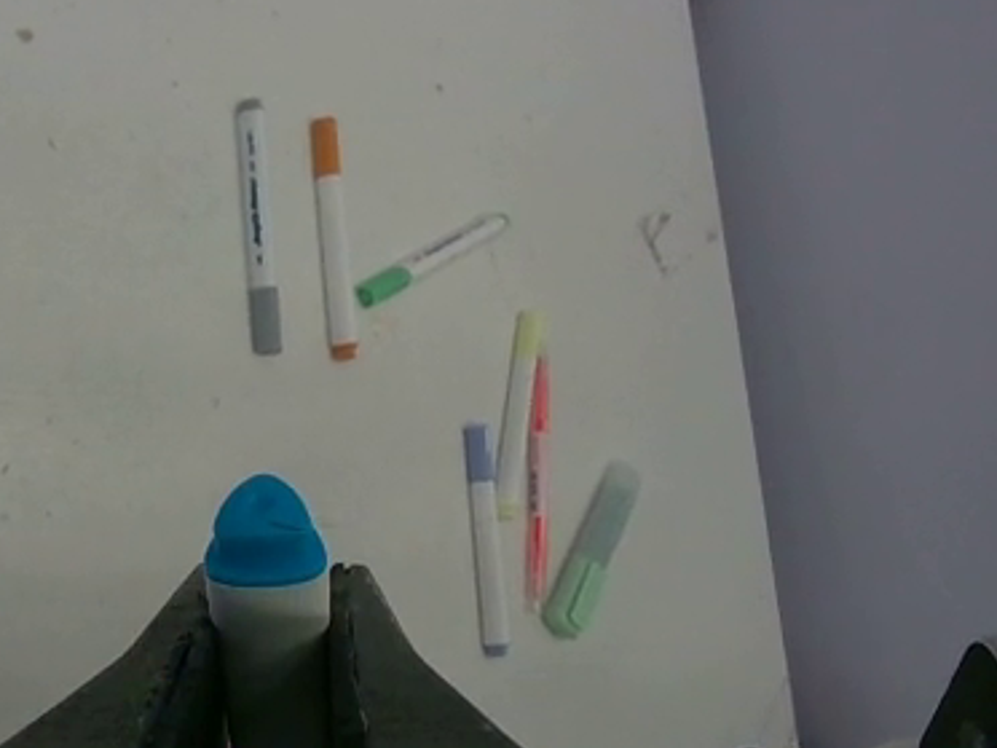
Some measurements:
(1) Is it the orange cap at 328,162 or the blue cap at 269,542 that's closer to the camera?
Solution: the blue cap
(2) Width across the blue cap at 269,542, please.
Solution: 1 cm
